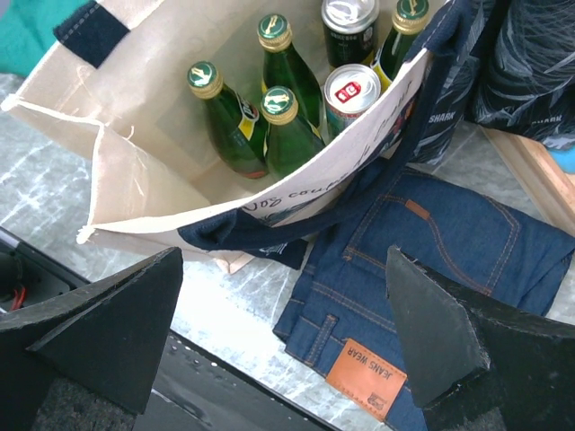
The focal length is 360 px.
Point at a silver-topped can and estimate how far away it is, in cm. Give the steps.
Pixel: (350, 20)
Endpoints: (324, 35), (376, 35)
Size in pixels = 376 - 324 = 52 px
True size ≈ 5.1 cm
Distance = focal length * true size / size in pixels = 360 * 5.1 / 52 = 35.3 cm
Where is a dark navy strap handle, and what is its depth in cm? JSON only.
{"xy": [230, 231], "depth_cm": 21.1}
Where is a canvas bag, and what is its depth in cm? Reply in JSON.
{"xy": [119, 105], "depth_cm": 28.2}
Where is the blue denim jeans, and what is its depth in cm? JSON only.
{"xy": [483, 244], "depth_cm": 37.9}
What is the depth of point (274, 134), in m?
0.313
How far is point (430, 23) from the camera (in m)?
0.211
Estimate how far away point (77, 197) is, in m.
0.498
